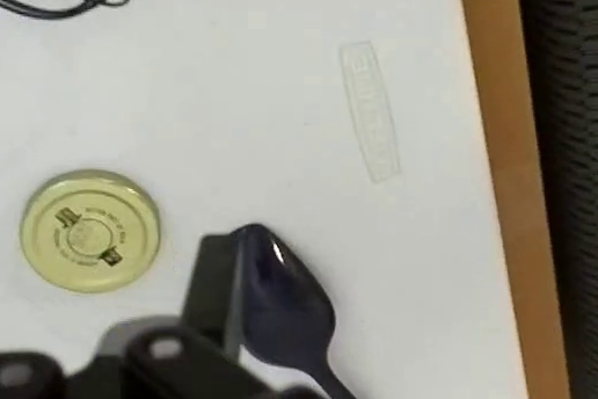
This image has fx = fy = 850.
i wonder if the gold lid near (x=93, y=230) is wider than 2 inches Yes
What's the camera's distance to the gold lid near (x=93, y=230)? Maybe 16.2 inches.
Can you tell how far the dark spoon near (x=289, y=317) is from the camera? 17.3 inches from the camera.
